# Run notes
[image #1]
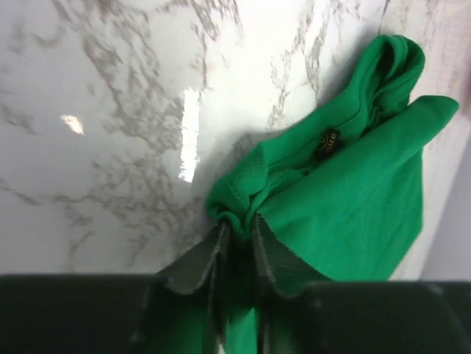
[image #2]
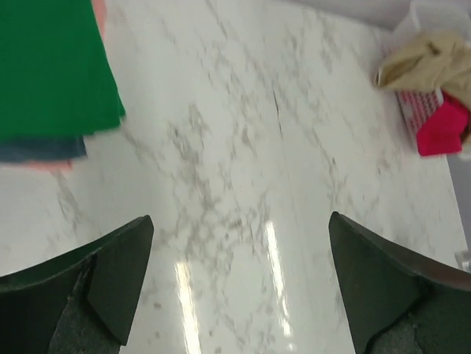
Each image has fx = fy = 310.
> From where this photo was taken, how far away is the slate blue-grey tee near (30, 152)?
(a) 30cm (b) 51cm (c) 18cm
a
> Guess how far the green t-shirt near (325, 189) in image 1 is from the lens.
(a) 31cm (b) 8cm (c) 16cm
c
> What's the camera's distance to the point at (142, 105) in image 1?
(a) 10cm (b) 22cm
a
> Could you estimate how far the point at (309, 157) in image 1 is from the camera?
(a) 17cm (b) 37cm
a
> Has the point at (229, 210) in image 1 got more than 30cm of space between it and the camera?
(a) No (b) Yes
a
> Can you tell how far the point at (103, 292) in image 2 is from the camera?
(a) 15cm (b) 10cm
b
